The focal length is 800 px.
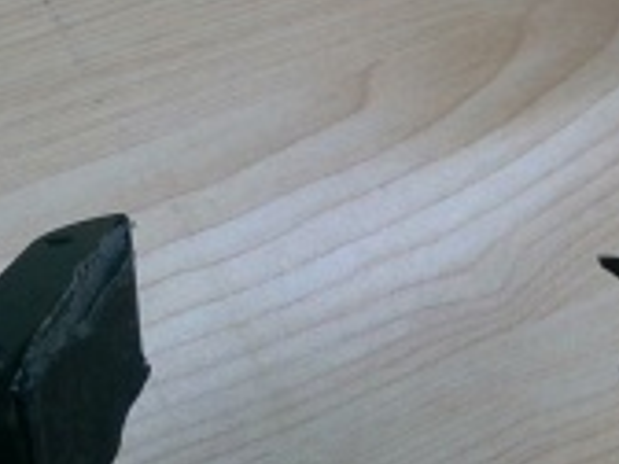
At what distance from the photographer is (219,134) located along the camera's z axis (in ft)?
0.680

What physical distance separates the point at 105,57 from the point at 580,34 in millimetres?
134

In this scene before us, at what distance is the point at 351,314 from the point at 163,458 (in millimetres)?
51

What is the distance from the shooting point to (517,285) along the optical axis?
0.186 m

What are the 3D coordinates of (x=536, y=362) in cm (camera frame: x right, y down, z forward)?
(5.0, 2.9, 17.5)

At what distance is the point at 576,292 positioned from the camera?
7.29 inches

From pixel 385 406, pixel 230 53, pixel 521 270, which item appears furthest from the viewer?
pixel 230 53

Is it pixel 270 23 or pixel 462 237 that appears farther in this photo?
pixel 270 23

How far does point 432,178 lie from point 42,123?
0.099 meters

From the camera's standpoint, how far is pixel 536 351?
17.6 centimetres

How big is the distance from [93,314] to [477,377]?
0.343ft

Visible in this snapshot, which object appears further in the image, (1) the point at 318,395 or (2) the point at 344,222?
(2) the point at 344,222

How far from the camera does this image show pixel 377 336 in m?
0.177

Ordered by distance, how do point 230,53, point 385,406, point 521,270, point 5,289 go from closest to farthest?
point 5,289 → point 385,406 → point 521,270 → point 230,53

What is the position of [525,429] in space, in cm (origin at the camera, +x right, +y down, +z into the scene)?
(4.6, 4.2, 16.6)

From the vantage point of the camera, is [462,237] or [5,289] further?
[462,237]

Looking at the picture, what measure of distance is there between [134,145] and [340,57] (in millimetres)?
62

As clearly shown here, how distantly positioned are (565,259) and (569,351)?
0.025m

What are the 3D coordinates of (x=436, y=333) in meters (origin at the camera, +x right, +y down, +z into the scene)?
(0.029, 0.023, 0.178)

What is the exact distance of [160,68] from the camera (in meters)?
0.219

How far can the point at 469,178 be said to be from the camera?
203mm

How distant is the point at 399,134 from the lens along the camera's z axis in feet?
0.688

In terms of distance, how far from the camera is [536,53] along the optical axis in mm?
229
